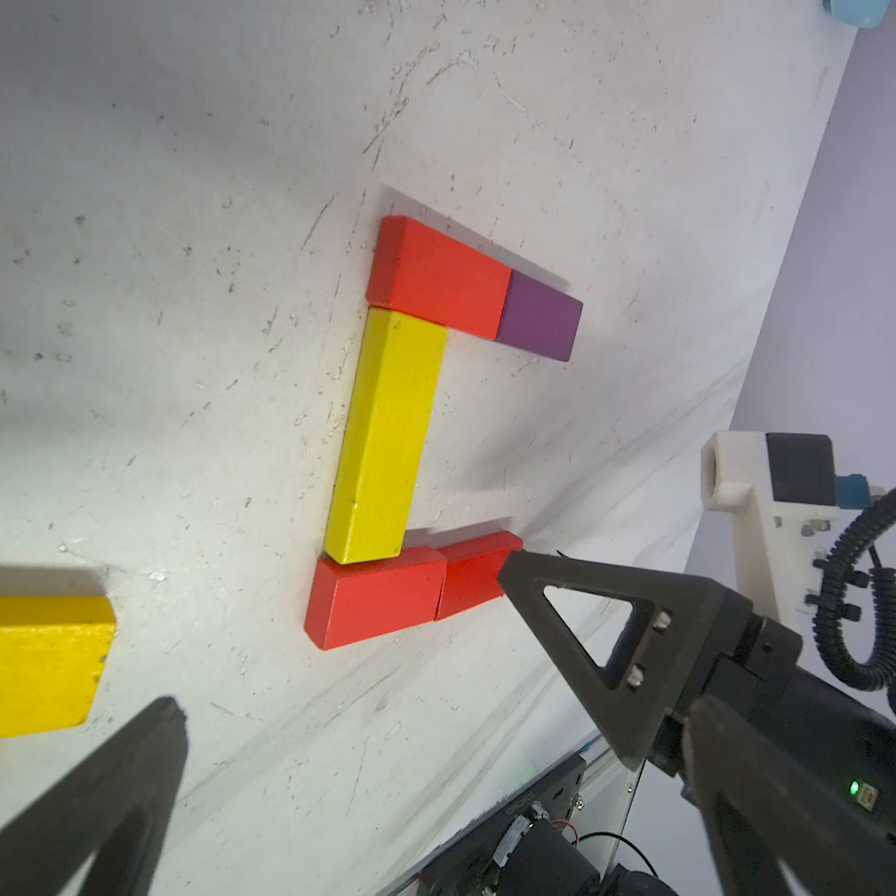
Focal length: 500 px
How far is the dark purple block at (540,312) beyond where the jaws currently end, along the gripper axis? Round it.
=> roughly 17 cm
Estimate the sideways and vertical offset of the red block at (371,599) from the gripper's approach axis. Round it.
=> left: 3 cm and down: 6 cm
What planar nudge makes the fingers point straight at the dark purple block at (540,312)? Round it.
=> right: 5 cm and up: 3 cm
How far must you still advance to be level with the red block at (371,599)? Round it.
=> roughly 9 cm
